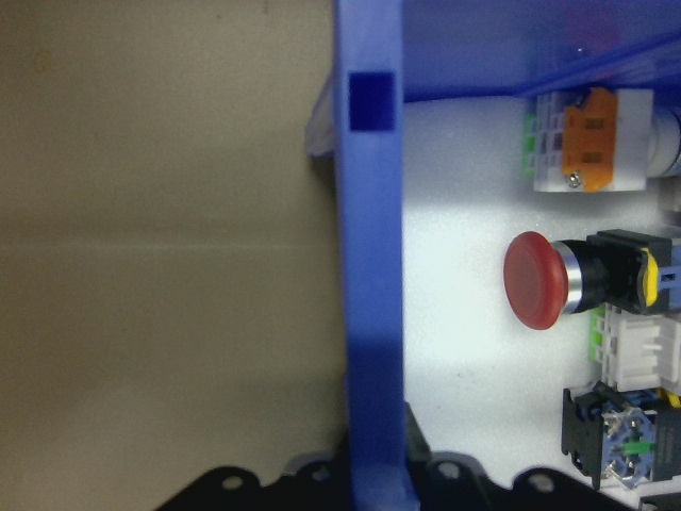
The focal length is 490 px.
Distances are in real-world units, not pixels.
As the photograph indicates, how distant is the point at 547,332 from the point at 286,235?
0.463 ft

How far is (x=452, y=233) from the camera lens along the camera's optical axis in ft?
0.78

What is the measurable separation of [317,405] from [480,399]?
84 mm

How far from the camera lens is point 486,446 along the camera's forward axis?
258 mm

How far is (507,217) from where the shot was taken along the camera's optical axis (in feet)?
0.79

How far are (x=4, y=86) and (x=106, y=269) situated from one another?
0.293 feet

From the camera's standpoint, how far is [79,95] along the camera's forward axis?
215 millimetres

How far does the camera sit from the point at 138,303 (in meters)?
0.23

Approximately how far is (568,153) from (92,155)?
0.682 ft

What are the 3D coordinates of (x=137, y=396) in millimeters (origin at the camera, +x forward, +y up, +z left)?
(236, -68, 99)

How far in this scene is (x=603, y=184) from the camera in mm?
212

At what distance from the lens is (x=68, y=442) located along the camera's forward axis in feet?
0.77

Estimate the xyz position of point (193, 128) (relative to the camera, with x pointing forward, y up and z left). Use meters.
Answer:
(0.221, 0.057, 0.068)

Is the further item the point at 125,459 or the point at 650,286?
the point at 125,459

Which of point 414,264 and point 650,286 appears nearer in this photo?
point 650,286

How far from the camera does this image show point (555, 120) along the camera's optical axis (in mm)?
213

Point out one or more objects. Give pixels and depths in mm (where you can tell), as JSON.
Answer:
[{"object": "red push-button", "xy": [543, 280], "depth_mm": 216}, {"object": "blue wall", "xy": [372, 278]}]
